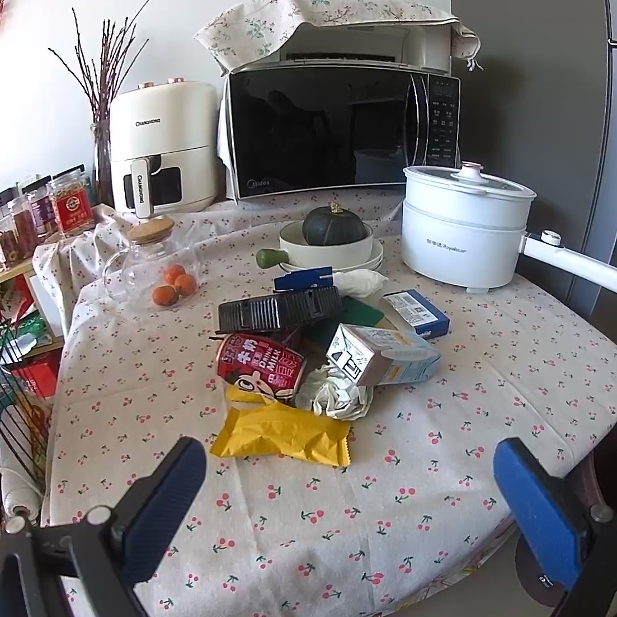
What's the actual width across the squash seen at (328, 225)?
About 9.2 centimeters.
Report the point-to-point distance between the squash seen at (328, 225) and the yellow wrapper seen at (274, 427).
About 33.0 centimeters.
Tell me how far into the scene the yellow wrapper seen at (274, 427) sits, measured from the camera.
About 29.1 centimeters.
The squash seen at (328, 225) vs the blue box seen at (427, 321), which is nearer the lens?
The blue box.
